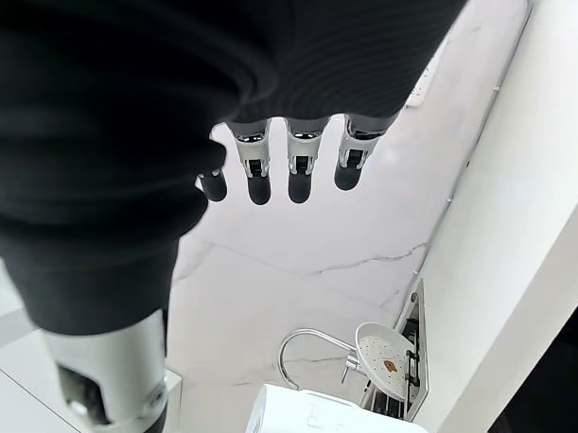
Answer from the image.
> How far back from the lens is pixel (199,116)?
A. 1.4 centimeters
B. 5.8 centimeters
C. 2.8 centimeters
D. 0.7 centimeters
B.
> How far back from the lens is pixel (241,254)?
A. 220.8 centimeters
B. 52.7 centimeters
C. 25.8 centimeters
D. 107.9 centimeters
D.
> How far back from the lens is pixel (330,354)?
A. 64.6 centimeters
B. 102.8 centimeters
B.
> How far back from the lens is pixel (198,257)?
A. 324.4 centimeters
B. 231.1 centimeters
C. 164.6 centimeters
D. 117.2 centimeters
D.
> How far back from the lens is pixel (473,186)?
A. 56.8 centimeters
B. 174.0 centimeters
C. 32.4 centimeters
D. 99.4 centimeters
A.
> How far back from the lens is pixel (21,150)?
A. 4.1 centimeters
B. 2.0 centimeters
A.
